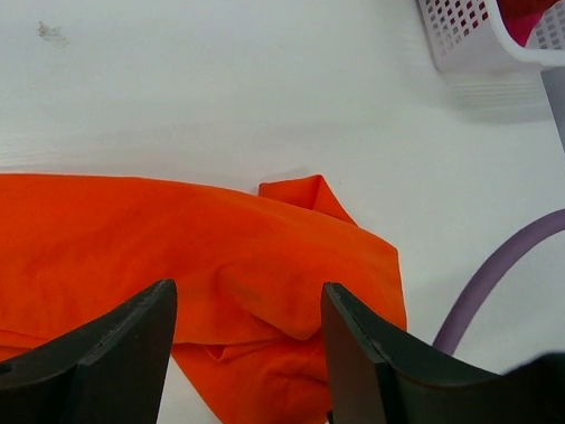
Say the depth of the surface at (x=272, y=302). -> 10.4 inches
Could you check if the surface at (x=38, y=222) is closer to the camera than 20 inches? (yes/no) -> yes
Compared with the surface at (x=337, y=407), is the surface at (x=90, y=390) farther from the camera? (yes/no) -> no
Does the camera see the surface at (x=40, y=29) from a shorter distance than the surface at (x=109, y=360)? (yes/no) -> no
